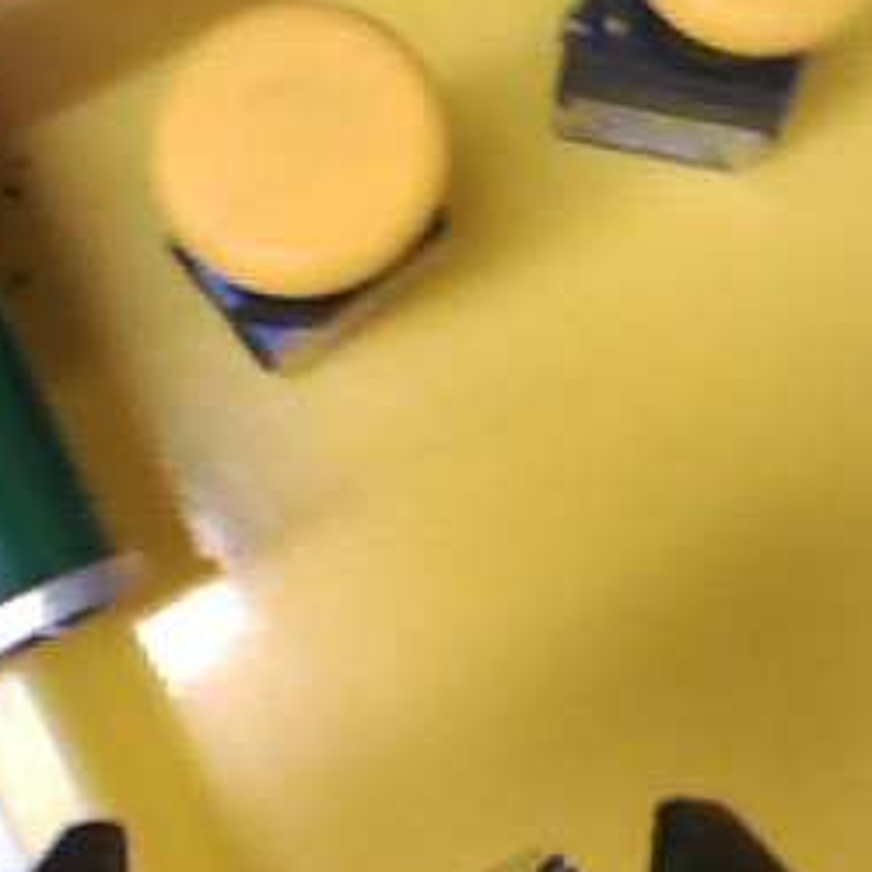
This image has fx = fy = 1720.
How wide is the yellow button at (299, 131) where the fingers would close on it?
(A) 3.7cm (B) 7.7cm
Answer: A
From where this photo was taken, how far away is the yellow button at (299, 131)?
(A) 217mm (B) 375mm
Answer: A
